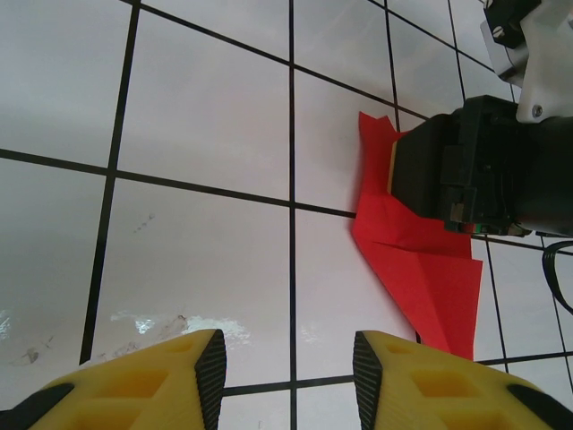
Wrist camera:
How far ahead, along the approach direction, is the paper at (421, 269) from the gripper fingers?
~140 mm
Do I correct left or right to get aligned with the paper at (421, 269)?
Right
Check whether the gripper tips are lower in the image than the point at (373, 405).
No
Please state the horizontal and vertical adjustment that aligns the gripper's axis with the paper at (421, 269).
Right 95 mm, then down 72 mm
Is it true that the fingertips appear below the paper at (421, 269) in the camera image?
Yes
